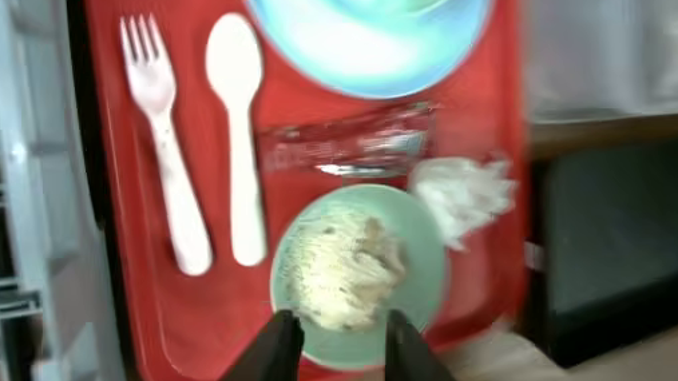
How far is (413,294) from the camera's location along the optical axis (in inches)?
12.26

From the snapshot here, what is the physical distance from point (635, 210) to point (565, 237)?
0.093 m

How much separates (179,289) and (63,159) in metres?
0.114

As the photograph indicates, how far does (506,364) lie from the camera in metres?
0.390

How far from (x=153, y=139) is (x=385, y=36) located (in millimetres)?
172

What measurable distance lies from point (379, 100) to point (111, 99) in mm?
174

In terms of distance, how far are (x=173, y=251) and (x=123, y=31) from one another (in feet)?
0.448

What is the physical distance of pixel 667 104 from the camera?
40.9 centimetres

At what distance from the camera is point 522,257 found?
1.186ft

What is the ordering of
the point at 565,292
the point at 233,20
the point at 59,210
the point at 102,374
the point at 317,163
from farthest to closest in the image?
the point at 565,292, the point at 317,163, the point at 233,20, the point at 102,374, the point at 59,210

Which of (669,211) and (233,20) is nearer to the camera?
(233,20)

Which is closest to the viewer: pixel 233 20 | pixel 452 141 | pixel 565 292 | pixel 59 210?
pixel 59 210

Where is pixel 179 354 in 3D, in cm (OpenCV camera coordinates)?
(-10.5, 10.9, 28.9)

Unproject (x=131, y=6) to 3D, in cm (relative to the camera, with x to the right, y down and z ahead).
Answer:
(-12.3, -11.0, 25.4)

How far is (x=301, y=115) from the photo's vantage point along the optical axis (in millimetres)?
298

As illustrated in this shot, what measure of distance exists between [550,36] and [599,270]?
0.226m

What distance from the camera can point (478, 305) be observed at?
1.210ft

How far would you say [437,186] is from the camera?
0.976 feet

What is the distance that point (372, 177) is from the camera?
1.044ft

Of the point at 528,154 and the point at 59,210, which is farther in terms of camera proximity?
the point at 528,154

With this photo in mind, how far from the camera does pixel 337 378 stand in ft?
1.031

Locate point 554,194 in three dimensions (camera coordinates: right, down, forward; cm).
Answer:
(19.0, 0.4, 38.1)

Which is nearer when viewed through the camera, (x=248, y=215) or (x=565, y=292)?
(x=248, y=215)
